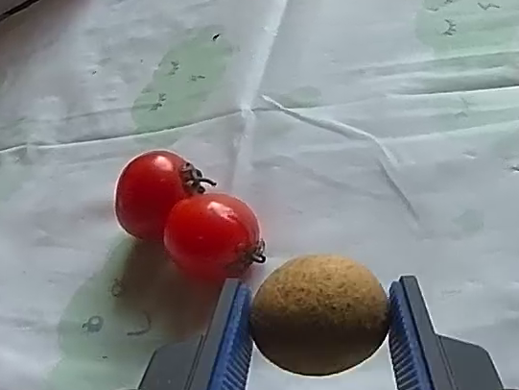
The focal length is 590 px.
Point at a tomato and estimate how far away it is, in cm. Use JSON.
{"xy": [152, 181], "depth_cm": 18.0}
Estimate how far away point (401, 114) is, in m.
0.198
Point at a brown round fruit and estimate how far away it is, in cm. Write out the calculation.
Position in the image: (322, 310)
Edges: (319, 255), (319, 376)
Apparent size = 376 - 255 = 121 px
Physical size: about 2.5 cm
Distance from the camera = focal length * physical size / apparent size = 590 * 2.5 / 121 = 12.2 cm
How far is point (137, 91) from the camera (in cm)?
25.7
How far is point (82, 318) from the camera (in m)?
0.178
